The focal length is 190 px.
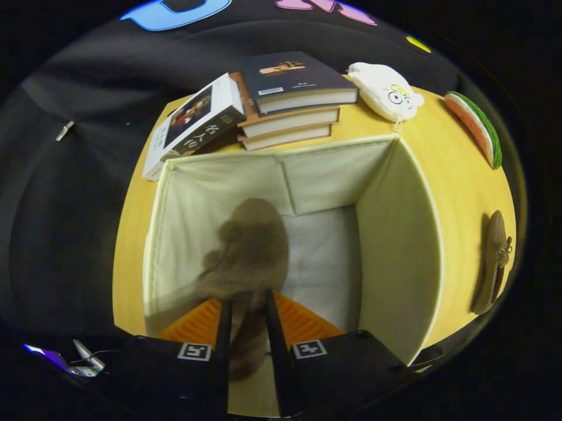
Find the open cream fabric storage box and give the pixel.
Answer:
(398, 251)

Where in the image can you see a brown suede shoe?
(249, 245)

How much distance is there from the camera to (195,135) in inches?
11.25

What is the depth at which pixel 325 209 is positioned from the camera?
262 mm

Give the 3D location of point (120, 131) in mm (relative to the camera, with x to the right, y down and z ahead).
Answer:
(-658, -406, 535)

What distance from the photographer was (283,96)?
0.238 meters

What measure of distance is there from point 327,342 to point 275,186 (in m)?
0.161

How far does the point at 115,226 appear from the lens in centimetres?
59.0

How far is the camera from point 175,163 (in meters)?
0.147

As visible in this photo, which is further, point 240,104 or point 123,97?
point 123,97

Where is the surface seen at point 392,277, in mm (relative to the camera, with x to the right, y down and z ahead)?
(104, 66, 143)

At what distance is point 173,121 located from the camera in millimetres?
345

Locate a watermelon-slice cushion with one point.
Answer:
[477, 129]

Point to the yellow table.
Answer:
[460, 181]

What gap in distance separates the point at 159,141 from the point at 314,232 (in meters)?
0.404

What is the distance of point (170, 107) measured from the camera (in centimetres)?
50.4

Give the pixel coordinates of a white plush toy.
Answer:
(387, 90)

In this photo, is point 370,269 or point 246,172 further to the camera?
point 370,269

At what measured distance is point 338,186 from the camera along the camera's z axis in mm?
200

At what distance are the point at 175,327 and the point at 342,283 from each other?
21.1 cm

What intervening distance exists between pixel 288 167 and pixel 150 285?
154mm

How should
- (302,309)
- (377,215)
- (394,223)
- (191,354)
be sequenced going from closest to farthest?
(191,354), (302,309), (394,223), (377,215)
